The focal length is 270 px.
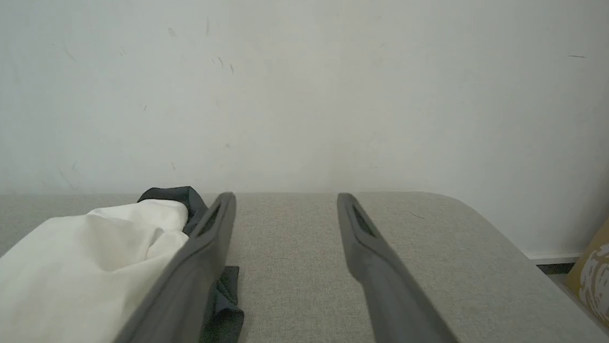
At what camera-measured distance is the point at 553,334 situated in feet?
0.847

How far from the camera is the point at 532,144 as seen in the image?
58.2 cm

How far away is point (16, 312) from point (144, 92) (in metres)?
0.436

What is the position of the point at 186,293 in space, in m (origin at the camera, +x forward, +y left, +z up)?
(0.069, 0.031, -0.032)

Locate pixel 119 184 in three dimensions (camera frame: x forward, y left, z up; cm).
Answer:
(57.3, 41.9, -3.0)

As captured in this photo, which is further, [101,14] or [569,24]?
[569,24]

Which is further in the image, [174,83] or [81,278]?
[174,83]

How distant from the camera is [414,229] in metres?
0.388

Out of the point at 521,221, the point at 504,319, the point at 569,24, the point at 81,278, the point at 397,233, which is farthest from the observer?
the point at 521,221

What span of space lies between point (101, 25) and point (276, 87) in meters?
0.319

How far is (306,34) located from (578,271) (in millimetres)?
892

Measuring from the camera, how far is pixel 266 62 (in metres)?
0.471

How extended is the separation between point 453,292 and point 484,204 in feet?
1.493

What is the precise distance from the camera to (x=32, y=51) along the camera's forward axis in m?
0.433

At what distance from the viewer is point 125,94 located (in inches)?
18.96

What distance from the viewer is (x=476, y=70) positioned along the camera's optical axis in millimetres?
499

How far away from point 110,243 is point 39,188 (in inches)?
22.91

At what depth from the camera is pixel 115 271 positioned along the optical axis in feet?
0.560

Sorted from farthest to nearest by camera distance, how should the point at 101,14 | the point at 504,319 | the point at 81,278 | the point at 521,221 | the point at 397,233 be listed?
the point at 521,221, the point at 101,14, the point at 397,233, the point at 504,319, the point at 81,278

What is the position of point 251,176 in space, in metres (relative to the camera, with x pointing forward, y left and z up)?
(0.583, 0.119, -0.011)

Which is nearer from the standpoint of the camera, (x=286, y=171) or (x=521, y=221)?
(x=286, y=171)

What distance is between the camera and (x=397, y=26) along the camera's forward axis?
45.7 centimetres

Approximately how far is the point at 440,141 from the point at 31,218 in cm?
73.0
